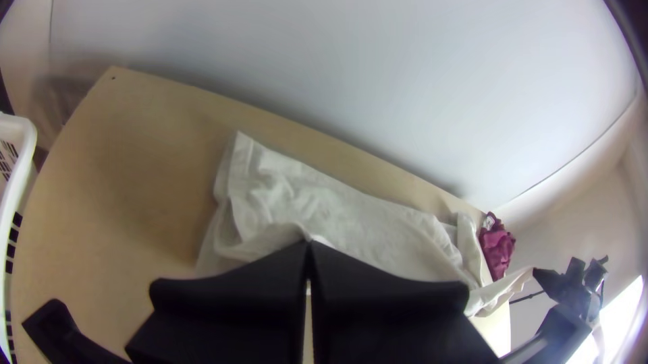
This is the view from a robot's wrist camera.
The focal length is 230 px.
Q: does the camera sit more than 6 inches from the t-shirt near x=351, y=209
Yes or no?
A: Yes
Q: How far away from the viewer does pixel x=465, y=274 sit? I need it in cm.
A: 37.9 centimeters
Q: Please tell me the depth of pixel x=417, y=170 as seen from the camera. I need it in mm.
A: 671 millimeters
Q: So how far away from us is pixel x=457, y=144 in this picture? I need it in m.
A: 0.557 meters
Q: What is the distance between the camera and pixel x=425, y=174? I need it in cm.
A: 69.3 centimeters
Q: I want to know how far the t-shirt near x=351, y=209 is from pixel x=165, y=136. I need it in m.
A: 0.262 meters
